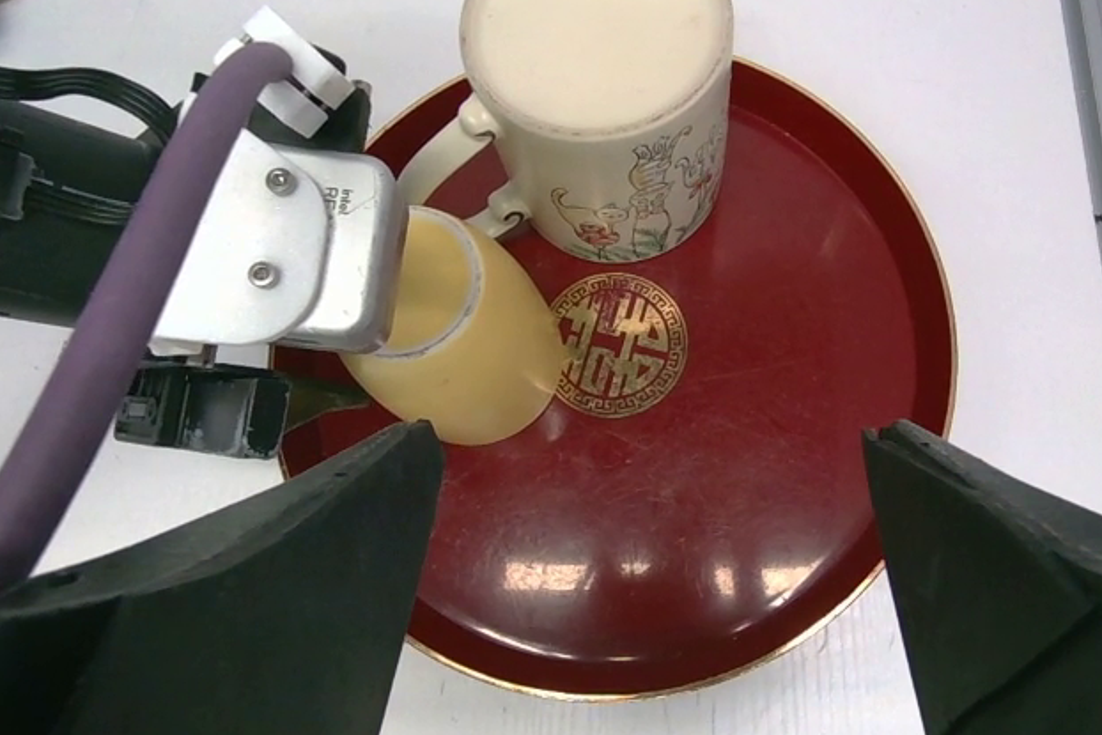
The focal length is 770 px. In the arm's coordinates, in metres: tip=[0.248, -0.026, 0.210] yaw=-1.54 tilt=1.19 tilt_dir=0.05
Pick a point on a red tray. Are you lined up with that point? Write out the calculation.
Red tray: at (652, 541)
Spot straight below the gripper: (676, 520)
Offset right in the image ≈ -0.010 m
Offset up in the image ≈ -0.009 m
Image right, in the arm's axes = (cos(yaw), sin(yaw)) = (cos(-1.54), sin(-1.54)) = (0.031, -1.000)
Image up, in the arm's axes = (-sin(yaw), cos(yaw)) = (1.000, 0.031)
Move = offset right × image right + offset up × image up = -0.010 × (0.031, -1.000) + (-0.009) × (1.000, 0.031) = (-0.009, 0.010) m
New position = tip + move = (0.248, -0.026) + (-0.009, 0.010) = (0.239, -0.016) m
Length of the move = √((-0.009)² + 0.010²) = 0.013 m
Lined up (within 0.02 m)? 0.013 < 0.02, so yes
